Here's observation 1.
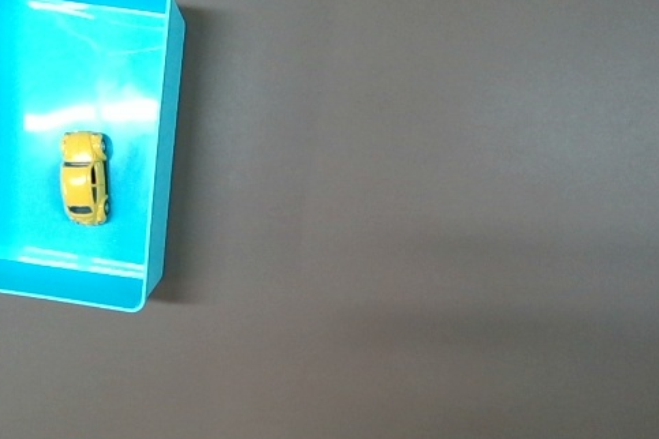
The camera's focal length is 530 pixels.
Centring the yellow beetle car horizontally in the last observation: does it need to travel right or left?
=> right
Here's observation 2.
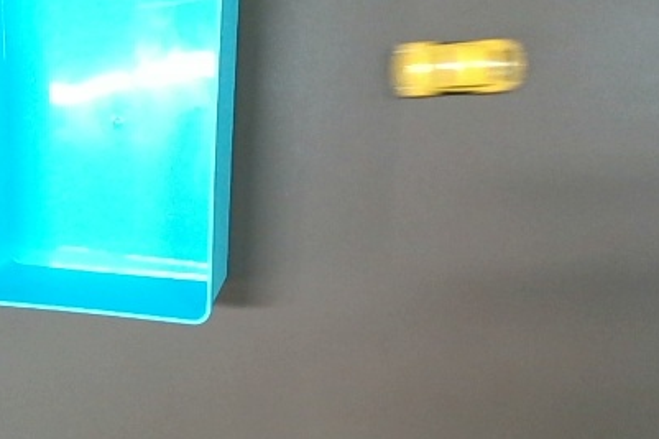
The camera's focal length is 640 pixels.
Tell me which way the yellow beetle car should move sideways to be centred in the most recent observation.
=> left
